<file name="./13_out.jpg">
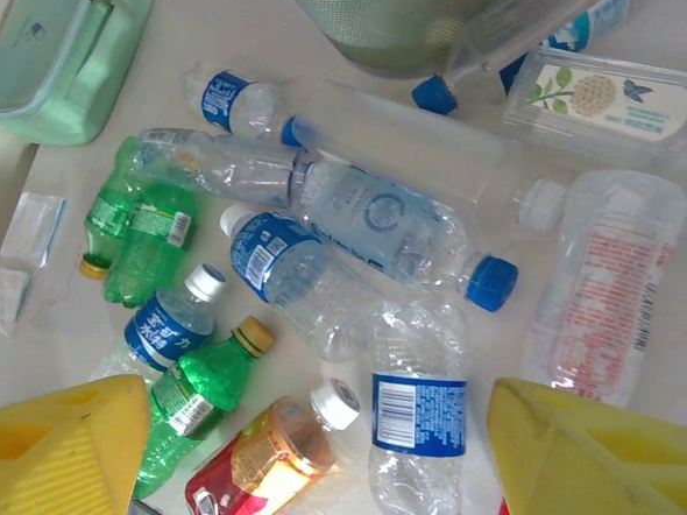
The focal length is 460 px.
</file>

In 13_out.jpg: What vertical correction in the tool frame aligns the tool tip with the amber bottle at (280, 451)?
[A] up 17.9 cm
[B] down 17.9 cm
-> B
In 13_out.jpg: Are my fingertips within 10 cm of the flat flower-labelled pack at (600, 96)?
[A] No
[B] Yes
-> A
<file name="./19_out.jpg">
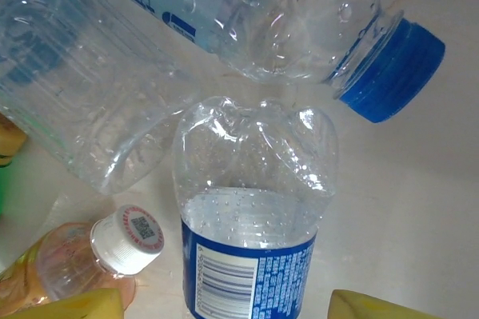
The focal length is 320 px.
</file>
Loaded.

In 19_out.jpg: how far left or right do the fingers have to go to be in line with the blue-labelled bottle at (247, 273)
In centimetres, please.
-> right 0.8 cm
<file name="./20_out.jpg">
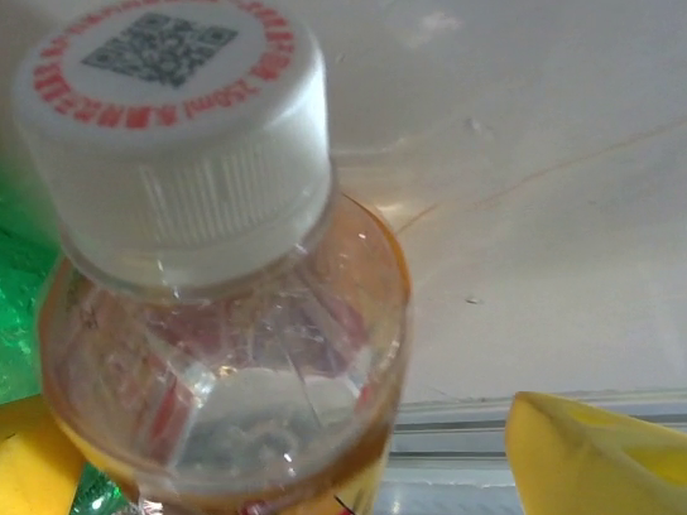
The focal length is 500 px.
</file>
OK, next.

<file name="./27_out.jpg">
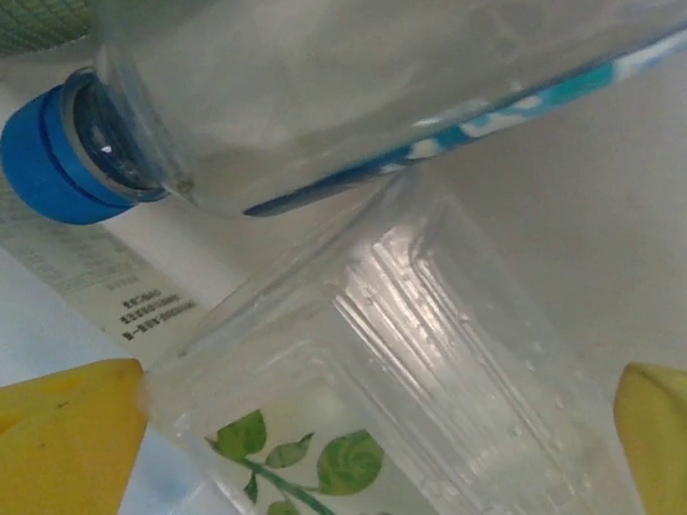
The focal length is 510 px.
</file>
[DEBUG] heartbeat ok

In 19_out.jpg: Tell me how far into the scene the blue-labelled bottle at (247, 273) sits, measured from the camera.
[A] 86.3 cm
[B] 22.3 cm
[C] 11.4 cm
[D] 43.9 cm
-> C
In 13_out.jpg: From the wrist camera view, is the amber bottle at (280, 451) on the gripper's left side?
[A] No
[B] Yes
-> B
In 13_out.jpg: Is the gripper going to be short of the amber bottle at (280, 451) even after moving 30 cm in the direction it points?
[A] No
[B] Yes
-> A
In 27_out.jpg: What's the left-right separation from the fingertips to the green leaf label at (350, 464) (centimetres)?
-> left 0.8 cm
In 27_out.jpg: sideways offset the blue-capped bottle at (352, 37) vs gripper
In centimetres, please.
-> left 0.5 cm
